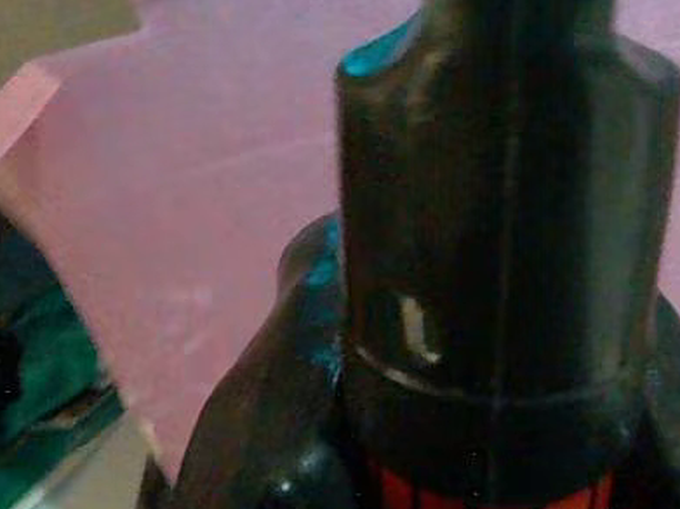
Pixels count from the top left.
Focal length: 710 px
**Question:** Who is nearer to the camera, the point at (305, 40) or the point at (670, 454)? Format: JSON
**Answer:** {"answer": "point at (670, 454)"}

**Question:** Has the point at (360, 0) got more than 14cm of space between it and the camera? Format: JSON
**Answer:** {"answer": true}

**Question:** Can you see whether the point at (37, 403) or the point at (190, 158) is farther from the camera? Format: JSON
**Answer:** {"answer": "point at (37, 403)"}

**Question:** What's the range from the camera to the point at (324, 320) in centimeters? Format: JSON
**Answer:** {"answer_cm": 6.8}

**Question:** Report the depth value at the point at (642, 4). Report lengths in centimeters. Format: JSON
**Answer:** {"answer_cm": 30.1}

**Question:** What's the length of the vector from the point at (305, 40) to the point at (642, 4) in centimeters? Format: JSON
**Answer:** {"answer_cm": 15.5}

